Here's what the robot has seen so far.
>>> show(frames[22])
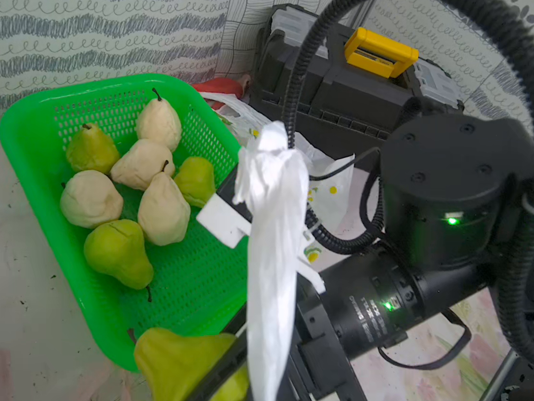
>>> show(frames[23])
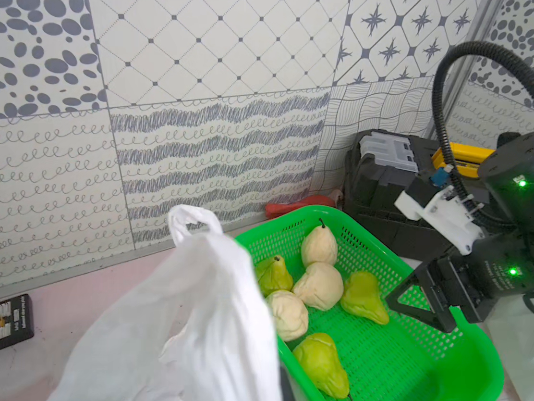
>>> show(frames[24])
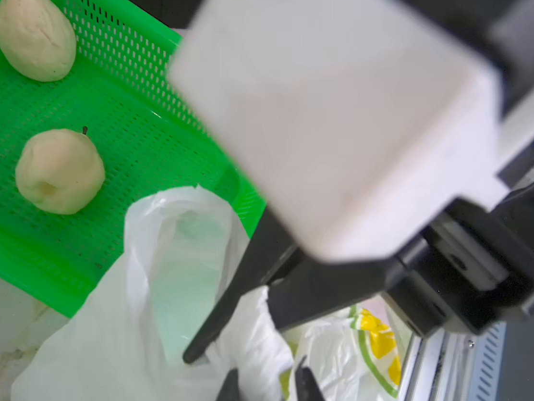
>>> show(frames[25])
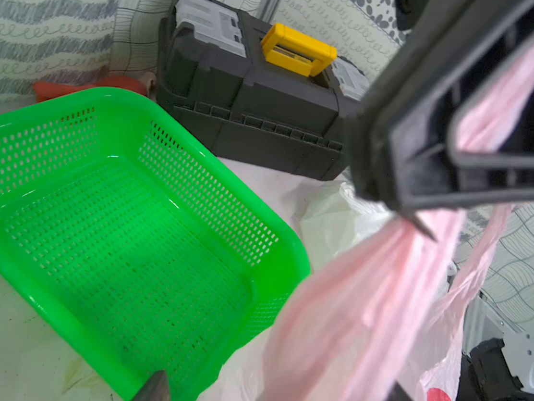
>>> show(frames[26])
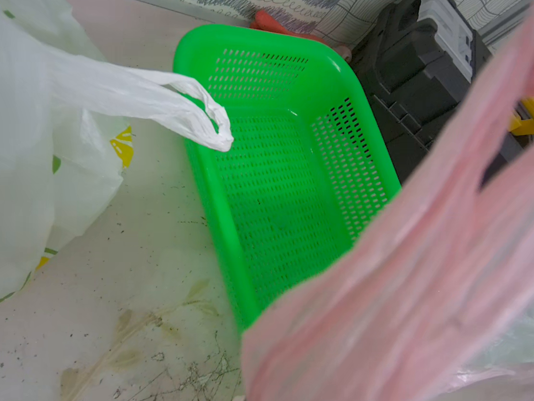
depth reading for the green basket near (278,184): 43.2 centimetres
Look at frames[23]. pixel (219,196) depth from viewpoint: 66.5 centimetres
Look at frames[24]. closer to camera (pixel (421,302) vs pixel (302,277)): pixel (302,277)
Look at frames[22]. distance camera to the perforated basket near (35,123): 42.8 centimetres
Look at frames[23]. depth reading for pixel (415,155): 63.9 centimetres
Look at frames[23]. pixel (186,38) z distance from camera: 47.0 centimetres
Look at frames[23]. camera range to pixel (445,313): 32.5 centimetres
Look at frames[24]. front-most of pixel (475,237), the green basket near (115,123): pixel (475,237)
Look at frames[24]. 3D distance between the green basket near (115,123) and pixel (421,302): 37.9 centimetres
